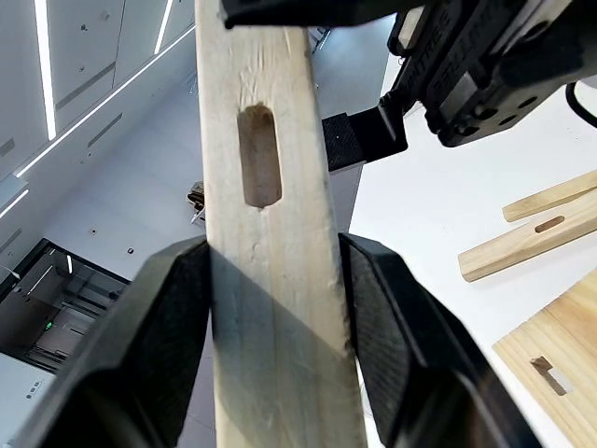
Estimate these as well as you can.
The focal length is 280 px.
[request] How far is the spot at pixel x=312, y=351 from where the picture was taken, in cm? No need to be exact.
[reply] 8
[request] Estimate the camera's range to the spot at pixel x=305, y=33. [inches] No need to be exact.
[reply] 4
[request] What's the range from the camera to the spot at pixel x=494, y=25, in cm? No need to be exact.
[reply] 8
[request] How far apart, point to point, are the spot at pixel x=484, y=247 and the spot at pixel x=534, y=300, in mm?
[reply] 104
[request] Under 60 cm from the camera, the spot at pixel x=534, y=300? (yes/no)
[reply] Yes.
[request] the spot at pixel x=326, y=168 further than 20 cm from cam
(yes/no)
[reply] No.
